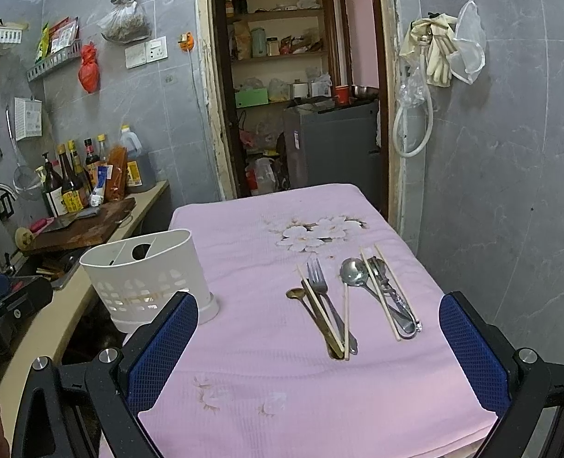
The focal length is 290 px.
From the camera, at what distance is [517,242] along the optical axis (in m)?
0.605

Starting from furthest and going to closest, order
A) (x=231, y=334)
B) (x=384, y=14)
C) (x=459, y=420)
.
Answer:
(x=384, y=14) > (x=231, y=334) > (x=459, y=420)

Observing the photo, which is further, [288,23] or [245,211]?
[288,23]

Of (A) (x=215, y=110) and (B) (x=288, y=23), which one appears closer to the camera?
(A) (x=215, y=110)

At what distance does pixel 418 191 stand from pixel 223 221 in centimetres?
89.5

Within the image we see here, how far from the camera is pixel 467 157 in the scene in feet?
2.566

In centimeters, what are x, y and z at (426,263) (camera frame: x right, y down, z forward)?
(68.1, 17.3, 122.6)

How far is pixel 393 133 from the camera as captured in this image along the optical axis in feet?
3.445

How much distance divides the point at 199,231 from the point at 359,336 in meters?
0.436

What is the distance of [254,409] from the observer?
0.803 feet

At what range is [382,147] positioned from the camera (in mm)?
1183

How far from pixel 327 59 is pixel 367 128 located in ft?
3.377

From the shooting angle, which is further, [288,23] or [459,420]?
[288,23]

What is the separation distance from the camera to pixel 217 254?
0.549 meters

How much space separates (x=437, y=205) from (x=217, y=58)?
1.057 meters

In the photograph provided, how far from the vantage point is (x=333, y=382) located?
0.269 meters

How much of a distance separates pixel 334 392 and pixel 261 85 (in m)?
2.170

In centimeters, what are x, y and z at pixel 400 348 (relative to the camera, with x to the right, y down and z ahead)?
(13.8, 14.7, 30.0)

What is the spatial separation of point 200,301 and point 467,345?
364mm

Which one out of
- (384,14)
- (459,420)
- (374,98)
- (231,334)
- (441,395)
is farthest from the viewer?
(374,98)

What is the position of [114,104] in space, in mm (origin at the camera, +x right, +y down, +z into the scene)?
(-659, -455, 877)

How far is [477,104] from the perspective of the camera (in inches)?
25.85

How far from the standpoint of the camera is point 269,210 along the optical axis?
27.04 inches
